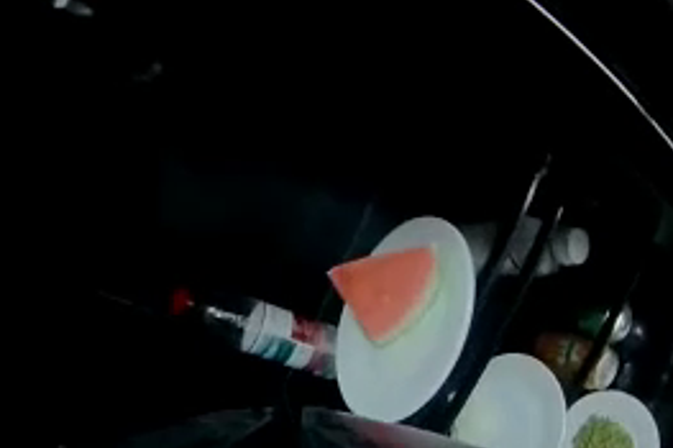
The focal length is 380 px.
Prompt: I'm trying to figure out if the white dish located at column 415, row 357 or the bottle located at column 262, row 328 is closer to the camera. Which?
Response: The white dish.

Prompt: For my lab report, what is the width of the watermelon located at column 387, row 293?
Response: 5.9 cm.

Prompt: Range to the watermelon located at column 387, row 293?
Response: 23.5 cm.

